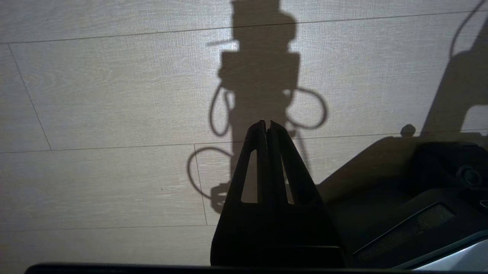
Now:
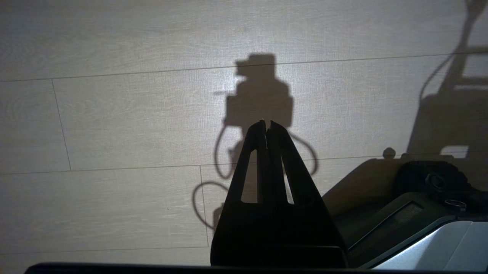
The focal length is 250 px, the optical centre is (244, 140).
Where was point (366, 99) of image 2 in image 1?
[389, 67]
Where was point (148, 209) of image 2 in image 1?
[141, 189]
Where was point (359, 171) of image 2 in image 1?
[372, 150]
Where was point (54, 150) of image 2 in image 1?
[28, 128]
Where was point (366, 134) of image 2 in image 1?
[384, 109]
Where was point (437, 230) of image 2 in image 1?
[472, 246]
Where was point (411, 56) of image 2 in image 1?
[453, 13]
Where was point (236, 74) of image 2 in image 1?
[233, 36]
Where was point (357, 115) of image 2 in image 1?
[377, 87]
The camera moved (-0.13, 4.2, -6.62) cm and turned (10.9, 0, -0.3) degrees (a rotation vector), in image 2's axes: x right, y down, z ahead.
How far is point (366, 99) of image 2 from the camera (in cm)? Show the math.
Same point in image 1: (389, 67)
Lens distortion: small
Corrected for the turn = (389, 67) rotated by (-10.9, 0, 0.3) degrees = (384, 117)
Parallax in x = 384 - 366 = 18 px
Pixels from centre = 384 - 244 = 140 px
Depth = (focal length * move right - pixels from centre * move ahead) / parallax = (250 * (-0.13) - 140 * (-6.62)) / 18 = (-32.5 - (-926.8)) / 18 = 894.3 / 18 = 49.7 cm
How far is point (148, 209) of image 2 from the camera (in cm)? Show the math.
Same point in image 1: (141, 189)
Lens distortion: small
Corrected for the turn = (141, 189) rotated by (-10.9, 0, 0.3) degrees = (135, 240)
Parallax in y = 240 - 209 = 31 px
Pixels from centre = 240 - 140 = 100 px
Depth = (focal length * move down - pixels from centre * move ahead) / parallax = (250 * 4.2 - 100 * (-6.62)) / 31 = (1050 - (-662)) / 31 = 1712 / 31 = 55.2 cm
